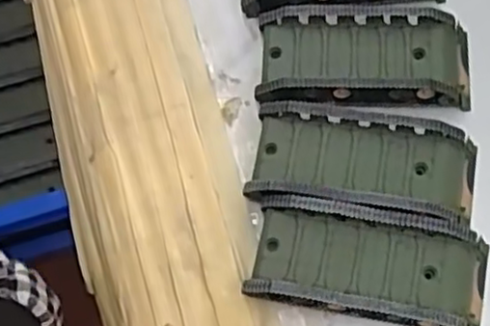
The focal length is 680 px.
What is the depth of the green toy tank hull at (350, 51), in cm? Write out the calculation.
Opposite edges: (261, 50), (469, 59)
Physical size ≈ 9.6 cm
Apparent size = √((469 - 261)² + (59 - 50)²) = 208 px
Depth = focal length · physical size / apparent size = 680 · 9.6 / 208 = 31.4 cm
